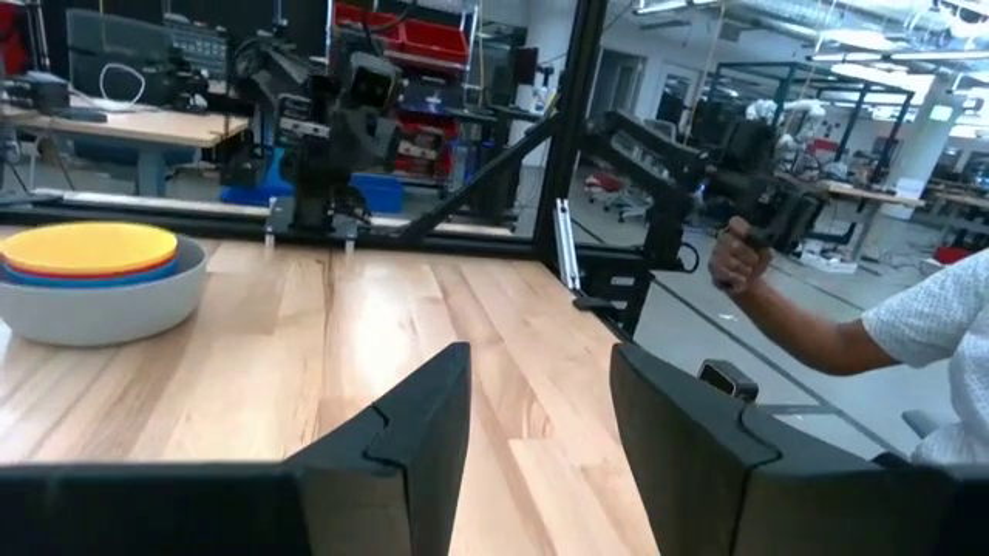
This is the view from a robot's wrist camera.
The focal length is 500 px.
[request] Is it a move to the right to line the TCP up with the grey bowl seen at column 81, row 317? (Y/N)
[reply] N
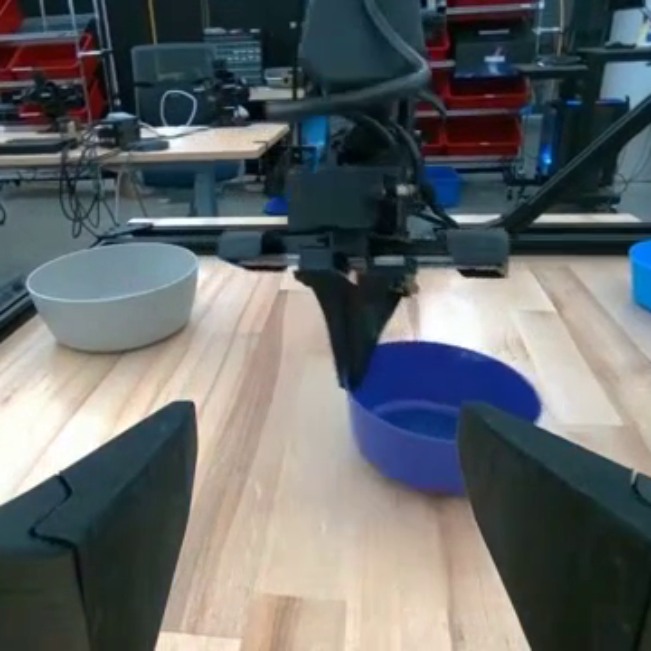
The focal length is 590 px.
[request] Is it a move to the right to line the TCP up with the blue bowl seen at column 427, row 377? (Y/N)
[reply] Y
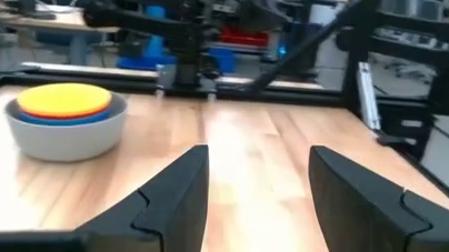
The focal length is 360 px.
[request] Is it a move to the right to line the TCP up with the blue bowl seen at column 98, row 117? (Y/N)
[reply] N
